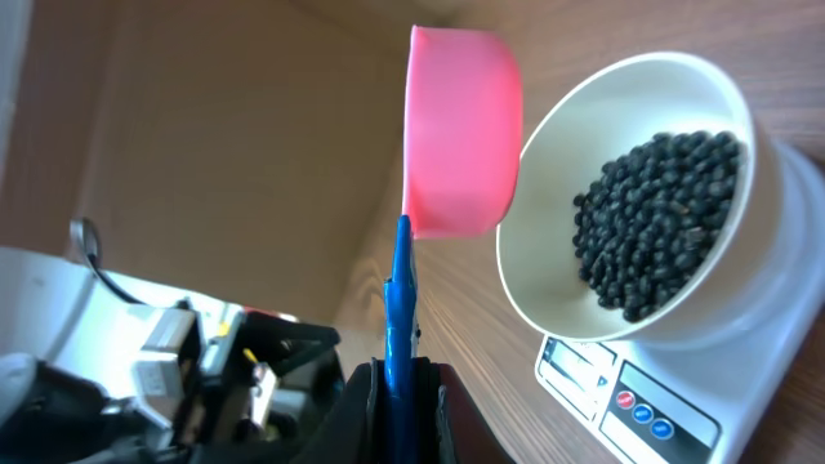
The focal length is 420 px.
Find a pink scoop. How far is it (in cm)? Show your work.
Location: (462, 114)
Endpoints: (405, 131), (520, 137)
Span in the image = √((520 − 405)² + (137 − 131)²) = 115 px
Real span ≈ 3.3 cm
Depth = focal length × real span ÷ span in the image = 420 × 3.3 ÷ 115 = 12.1 cm
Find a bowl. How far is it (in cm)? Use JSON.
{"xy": [663, 92], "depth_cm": 24.0}
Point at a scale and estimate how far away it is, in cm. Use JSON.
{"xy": [668, 400], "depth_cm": 24.8}
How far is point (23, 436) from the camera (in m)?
0.247
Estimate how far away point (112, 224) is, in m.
0.882
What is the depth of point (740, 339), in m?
0.221
